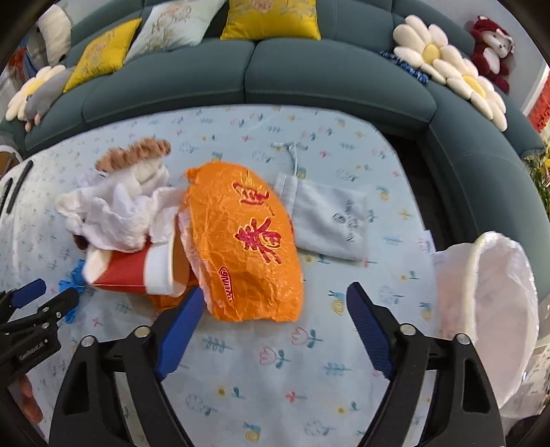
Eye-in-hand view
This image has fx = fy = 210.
Prompt: Distance of point (445, 257) from the lens?
Response: The camera depth at point (445, 257) is 21.1 cm.

Prompt: I need the actual distance from point (445, 257) to point (333, 124), not the on-screen one.
Response: Straight-line distance, point (445, 257) to point (333, 124): 24.1 cm.

Prompt: How far back from the lens is point (311, 205)?
Response: In camera coordinates, point (311, 205) has a depth of 19.2 cm.

